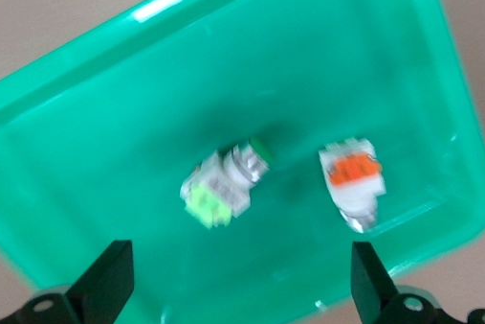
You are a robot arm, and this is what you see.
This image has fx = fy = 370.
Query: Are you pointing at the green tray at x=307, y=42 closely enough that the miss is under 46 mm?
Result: no
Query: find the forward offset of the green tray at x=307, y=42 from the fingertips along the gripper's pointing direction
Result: 0.100 m
